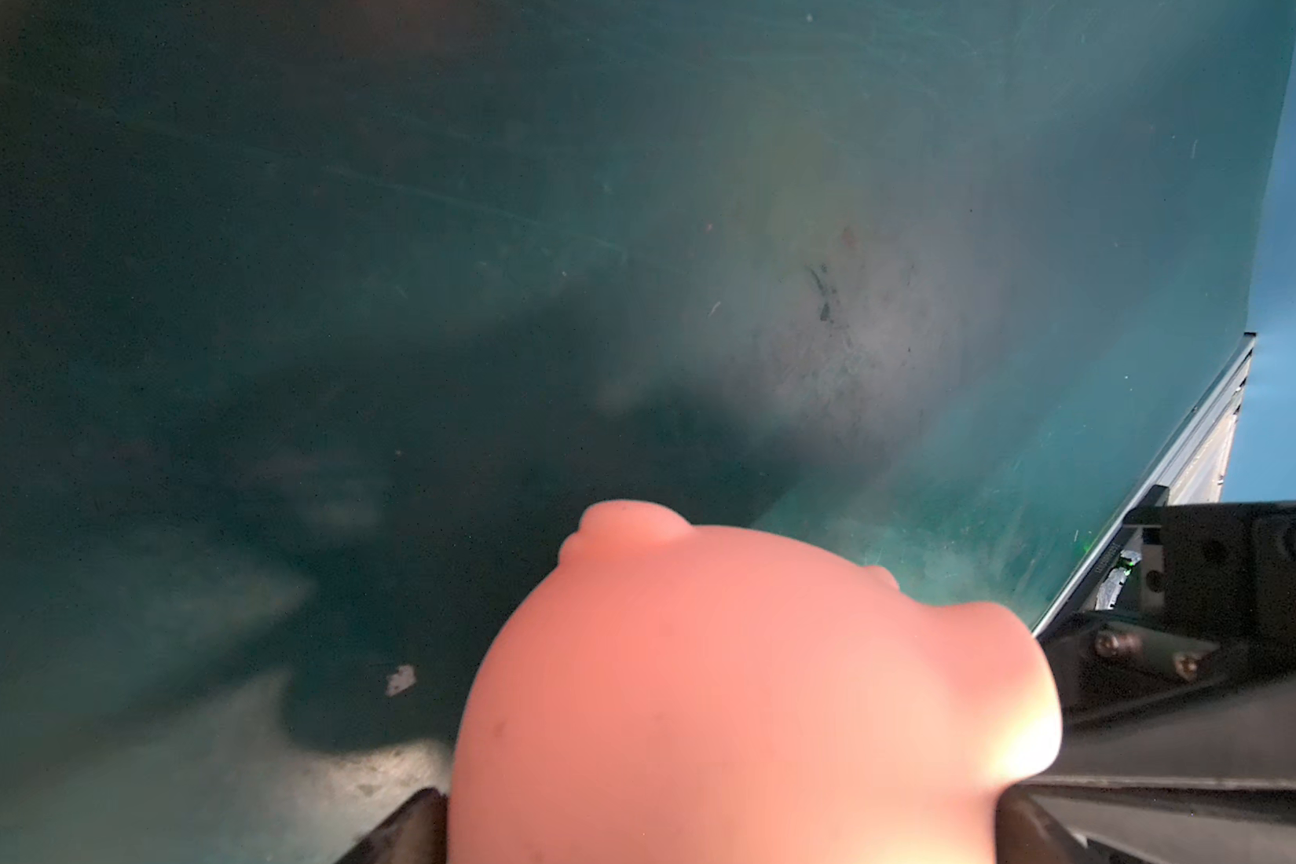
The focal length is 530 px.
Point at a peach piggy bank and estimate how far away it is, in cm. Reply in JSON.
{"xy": [745, 737], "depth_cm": 7.5}
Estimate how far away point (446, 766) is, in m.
0.13
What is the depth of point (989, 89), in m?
0.18
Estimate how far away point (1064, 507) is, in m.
0.33
